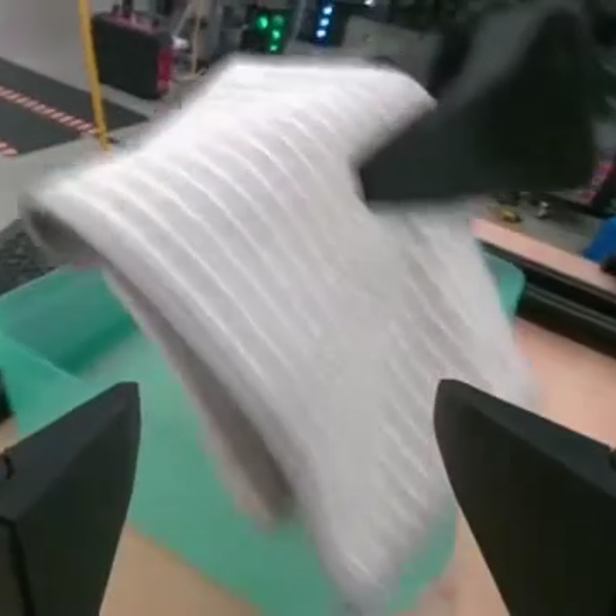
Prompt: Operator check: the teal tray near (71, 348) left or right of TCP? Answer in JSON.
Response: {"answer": "left"}

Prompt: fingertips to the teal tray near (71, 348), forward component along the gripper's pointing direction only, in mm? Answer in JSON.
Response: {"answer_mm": 151}

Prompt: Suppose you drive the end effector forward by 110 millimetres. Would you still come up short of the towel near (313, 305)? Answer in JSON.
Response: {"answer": false}

